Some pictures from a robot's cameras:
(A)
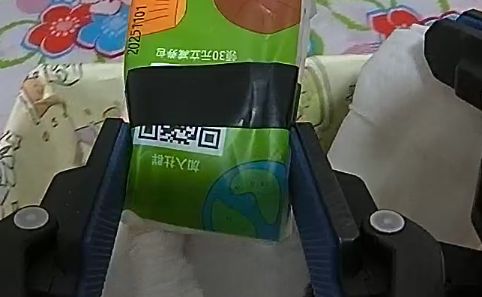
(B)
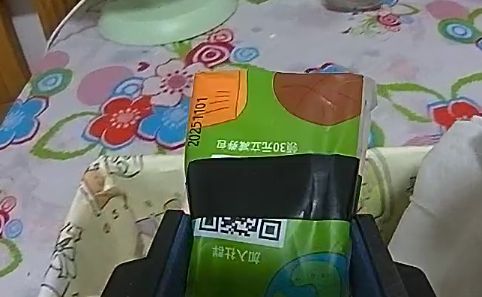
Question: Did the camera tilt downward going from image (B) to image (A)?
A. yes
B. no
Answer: A. yes

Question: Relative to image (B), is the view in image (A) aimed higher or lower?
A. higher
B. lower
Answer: B. lower

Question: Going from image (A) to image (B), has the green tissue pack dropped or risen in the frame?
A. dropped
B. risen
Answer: A. dropped

